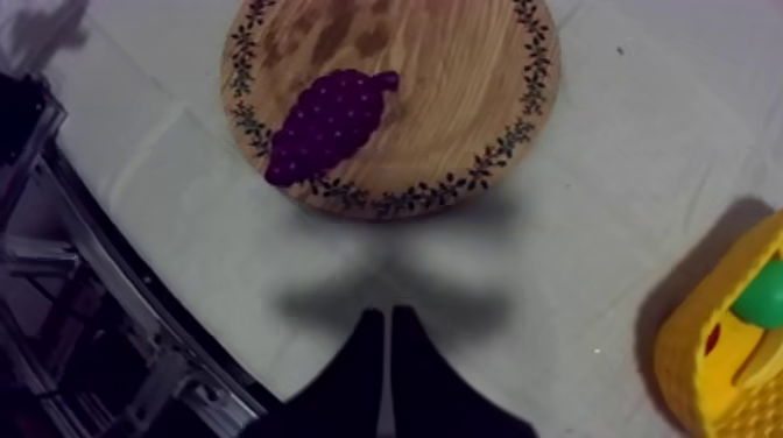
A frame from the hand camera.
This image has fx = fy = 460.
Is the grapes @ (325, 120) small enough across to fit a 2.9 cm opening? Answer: No
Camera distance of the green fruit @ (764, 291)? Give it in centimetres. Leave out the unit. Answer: 29.2
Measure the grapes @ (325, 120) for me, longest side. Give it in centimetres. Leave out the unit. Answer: 10.4
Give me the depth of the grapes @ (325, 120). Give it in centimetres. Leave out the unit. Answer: 33.3
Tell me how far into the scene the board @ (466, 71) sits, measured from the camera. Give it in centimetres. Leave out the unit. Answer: 37.3
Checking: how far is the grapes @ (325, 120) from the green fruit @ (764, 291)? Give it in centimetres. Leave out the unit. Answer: 39.2
